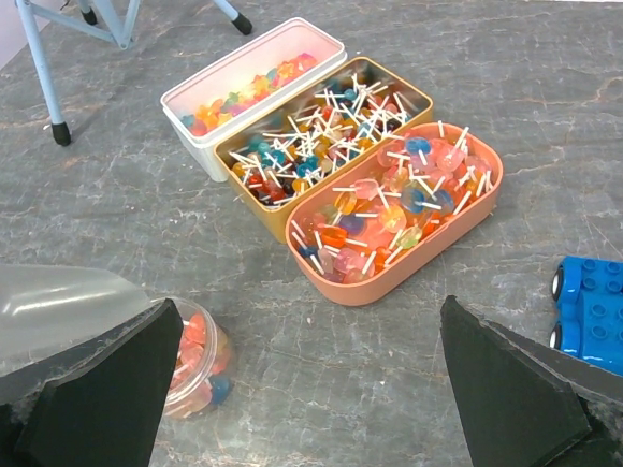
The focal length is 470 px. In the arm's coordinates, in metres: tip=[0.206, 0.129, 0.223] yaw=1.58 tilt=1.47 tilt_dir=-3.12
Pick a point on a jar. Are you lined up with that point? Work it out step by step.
Jar: pixel (203, 373)
Where the gripper would land, going straight down: (371, 447)
Offset right in the picture ≈ -0.110 m
Offset up in the picture ≈ 0.044 m
Picture right, in the arm's axes = (cos(yaw), sin(yaw)) = (cos(1.58), sin(1.58)) = (-0.009, 1.000)
Picture up, in the arm's axes = (-sin(yaw), cos(yaw)) = (-1.000, -0.009)
Move = offset right × picture right + offset up × picture up = -0.110 × (-0.009, 1.000) + 0.044 × (-1.000, -0.009) = (-0.043, -0.110) m
Goal = tip + move = (0.206, 0.129) + (-0.043, -0.110) = (0.163, 0.019) m
Distance to move = √((-0.043)² + (-0.110)²) = 0.118 m
Lined up (within 0.02 m)? 0.118 ≥ 0.02, so no
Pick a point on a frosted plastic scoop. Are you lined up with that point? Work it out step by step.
Frosted plastic scoop: pixel (6, 310)
Where the gripper would land, going straight down: (371, 447)
Offset right in the picture ≈ -0.186 m
Offset up in the picture ≈ 0.050 m
Picture right, in the arm's axes = (cos(yaw), sin(yaw)) = (cos(1.58), sin(1.58)) = (-0.009, 1.000)
Picture up, in the arm's axes = (-sin(yaw), cos(yaw)) = (-1.000, -0.009)
Move = offset right × picture right + offset up × picture up = -0.186 × (-0.009, 1.000) + 0.050 × (-1.000, -0.009) = (-0.048, -0.186) m
Goal = tip + move = (0.206, 0.129) + (-0.048, -0.186) = (0.158, -0.057) m
Distance to move = √((-0.048)² + (-0.186)²) = 0.192 m
Lined up (within 0.02 m)? 0.192 ≥ 0.02, so no
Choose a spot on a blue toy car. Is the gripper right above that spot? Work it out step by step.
Blue toy car: pixel (602, 289)
Where the gripper would land, going straight down: (371, 447)
Offset right in the picture ≈ 0.177 m
Offset up in the picture ≈ 0.096 m
Picture right, in the arm's axes = (cos(yaw), sin(yaw)) = (cos(1.58), sin(1.58)) = (-0.009, 1.000)
Picture up, in the arm's axes = (-sin(yaw), cos(yaw)) = (-1.000, -0.009)
Move = offset right × picture right + offset up × picture up = 0.177 × (-0.009, 1.000) + 0.096 × (-1.000, -0.009) = (-0.098, 0.176) m
Goal = tip + move = (0.206, 0.129) + (-0.098, 0.176) = (0.108, 0.305) m
Distance to move = √((-0.098)² + 0.176²) = 0.201 m
Lined up (within 0.02 m)? 0.201 ≥ 0.02, so no
